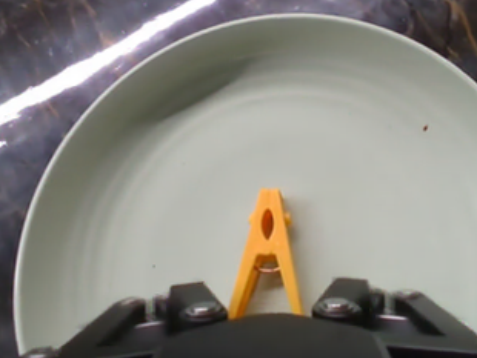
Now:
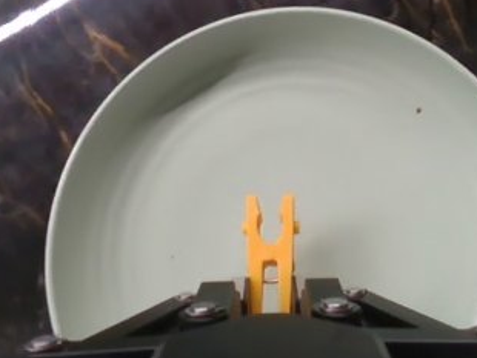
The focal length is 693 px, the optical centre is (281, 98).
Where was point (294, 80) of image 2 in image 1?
[297, 92]
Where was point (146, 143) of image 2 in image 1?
[141, 147]
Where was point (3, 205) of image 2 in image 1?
out of view
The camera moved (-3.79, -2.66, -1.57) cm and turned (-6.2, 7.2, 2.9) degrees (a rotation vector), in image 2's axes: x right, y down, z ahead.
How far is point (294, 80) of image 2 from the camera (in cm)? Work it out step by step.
Match in image 1: (297, 92)
Lens distortion: small
Without the rotation = (297, 92) rotated by (6.2, -7.2, -2.9) degrees = (207, 18)
Disparity in x = 207 - 294 = -87 px
Pixels from centre = 207 - 281 = -74 px
Depth = (focal length * move right - pixels from centre * move ahead) / disparity = (693 * (-3.79) - (-74) * (-1.57)) / (-87) = (-2626.47 - 116.18) / (-87) = -2742.65 / (-87) = 31.5 cm
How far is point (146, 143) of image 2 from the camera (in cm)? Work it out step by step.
Match in image 1: (141, 147)
Lens distortion: small
Without the rotation = (141, 147) rotated by (6.2, -7.2, -2.9) degrees = (49, 82)
Disparity in x = 49 - 146 = -97 px
Pixels from centre = 49 - 281 = -232 px
Depth = (focal length * move right - pixels from centre * move ahead) / disparity = (693 * (-3.79) - (-232) * (-1.57)) / (-97) = (-2626.47 - 364.24) / (-97) = -2990.71 / (-97) = 30.8 cm
